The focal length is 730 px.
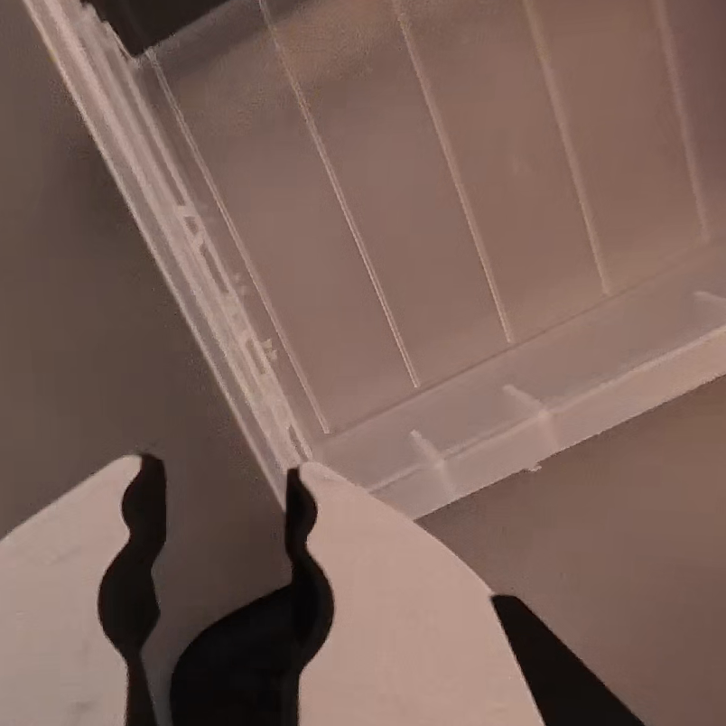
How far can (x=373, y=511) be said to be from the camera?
4.37 inches

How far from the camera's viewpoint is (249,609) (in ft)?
0.85

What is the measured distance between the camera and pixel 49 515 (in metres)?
0.10

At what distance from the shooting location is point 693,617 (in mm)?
309

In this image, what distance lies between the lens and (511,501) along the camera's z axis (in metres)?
0.28

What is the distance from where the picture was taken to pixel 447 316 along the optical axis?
0.861ft

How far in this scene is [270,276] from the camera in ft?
0.80

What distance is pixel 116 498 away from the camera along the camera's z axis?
0.349ft
